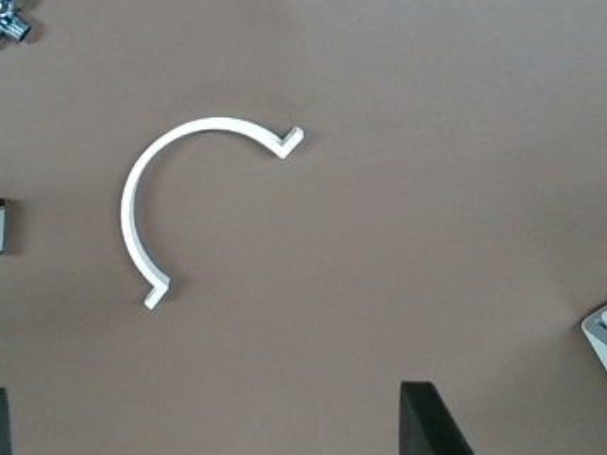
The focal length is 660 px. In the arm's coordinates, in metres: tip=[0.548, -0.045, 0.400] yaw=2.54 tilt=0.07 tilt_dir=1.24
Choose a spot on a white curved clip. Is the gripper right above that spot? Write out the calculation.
White curved clip: pixel (231, 125)
Going straight down, the gripper lands at: (228, 150)
Offset right in the picture ≈ 0.003 m
Offset up in the picture ≈ 0.023 m
Picture right, in the arm's axes = (cos(yaw), sin(yaw)) = (cos(2.54), sin(2.54)) = (-0.824, 0.566)
Picture up, in the arm's axes = (-sin(yaw), cos(yaw)) = (-0.566, -0.824)
Move = offset right · picture right + offset up · picture up = 0.003 · (-0.824, 0.566) + 0.023 · (-0.566, -0.824) = (-0.015, -0.017) m
New position = tip + move = (0.548, -0.045) + (-0.015, -0.017) = (0.533, -0.062) m
Length of the move = √((-0.015)² + (-0.017)²) = 0.023 m
Lined up (within 0.02 m)? 0.023 ≥ 0.02, so no
